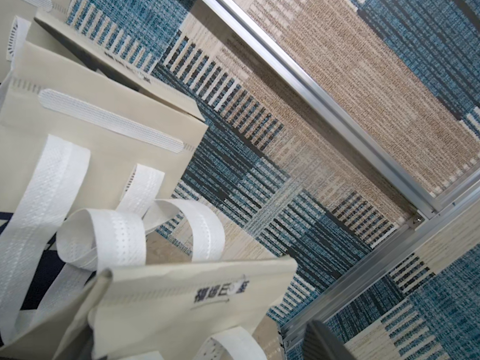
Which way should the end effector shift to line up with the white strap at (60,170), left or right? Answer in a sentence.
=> In the photo, the white strap at (60,170) is found to the left of the gripper.
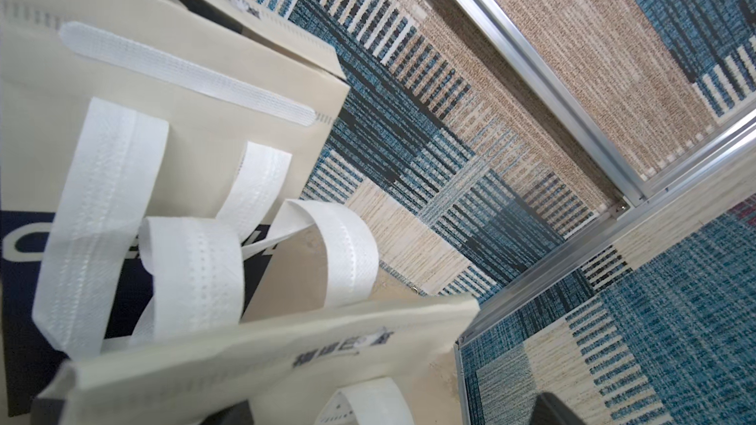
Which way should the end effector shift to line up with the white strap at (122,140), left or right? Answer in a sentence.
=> In the photo, the white strap at (122,140) is found to the left of the gripper.
